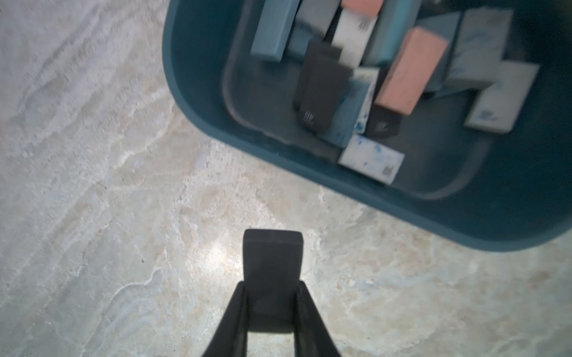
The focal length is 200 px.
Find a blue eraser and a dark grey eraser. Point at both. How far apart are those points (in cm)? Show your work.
Blue eraser: at (273, 51), depth ≈ 14.3 cm
Dark grey eraser: at (330, 73), depth ≈ 13.7 cm
Offset across the image ≈ 4.3 cm
Depth offset = 14.3 - 13.7 = 0.6 cm
Straight-line distance = √(offset across the image² + depth offset²) = √(4.3² + 0.6²) = 4.3 cm
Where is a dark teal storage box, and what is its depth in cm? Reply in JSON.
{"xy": [483, 189], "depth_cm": 14.6}
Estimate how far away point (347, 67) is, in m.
0.133
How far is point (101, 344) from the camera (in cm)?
22.0
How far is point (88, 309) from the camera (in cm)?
21.7
